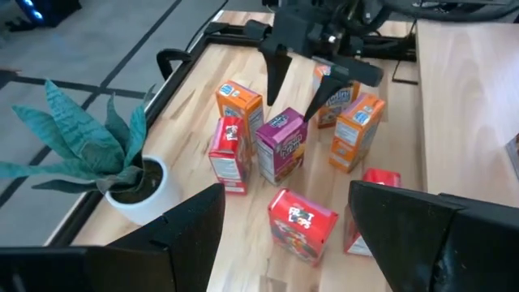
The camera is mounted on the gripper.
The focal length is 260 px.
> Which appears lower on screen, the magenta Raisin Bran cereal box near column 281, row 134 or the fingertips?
In the picture, the fingertips appear lower than the magenta Raisin Bran cereal box near column 281, row 134.
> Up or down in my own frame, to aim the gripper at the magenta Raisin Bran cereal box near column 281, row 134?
Move the gripper down.
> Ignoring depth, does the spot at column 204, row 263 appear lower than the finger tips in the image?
Yep.
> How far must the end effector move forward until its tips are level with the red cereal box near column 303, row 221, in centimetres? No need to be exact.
Roughly 16 centimetres ahead of the tips.
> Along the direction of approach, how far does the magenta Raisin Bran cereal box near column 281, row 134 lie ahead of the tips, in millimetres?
Close to 271 millimetres.
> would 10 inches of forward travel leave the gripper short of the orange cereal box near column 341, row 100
Yep.
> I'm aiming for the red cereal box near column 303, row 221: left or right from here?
Pretty sure it's right.
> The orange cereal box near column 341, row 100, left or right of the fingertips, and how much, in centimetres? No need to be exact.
14 centimetres right, approximately.
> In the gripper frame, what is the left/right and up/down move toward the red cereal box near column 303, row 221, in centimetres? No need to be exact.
Shift 4 centimetres right and 13 centimetres down.
